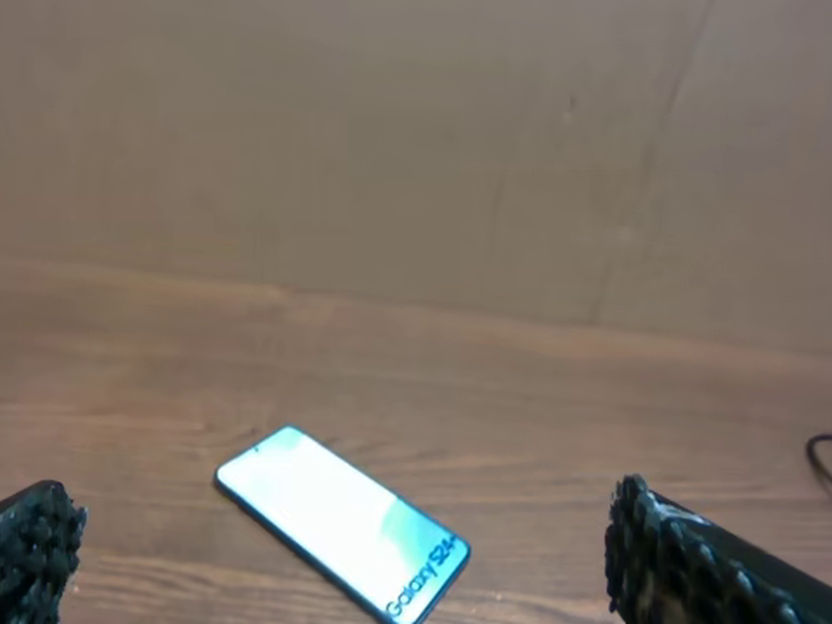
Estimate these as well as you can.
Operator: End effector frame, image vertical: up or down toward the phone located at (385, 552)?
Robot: down
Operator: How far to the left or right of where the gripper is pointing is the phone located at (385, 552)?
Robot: 2cm right
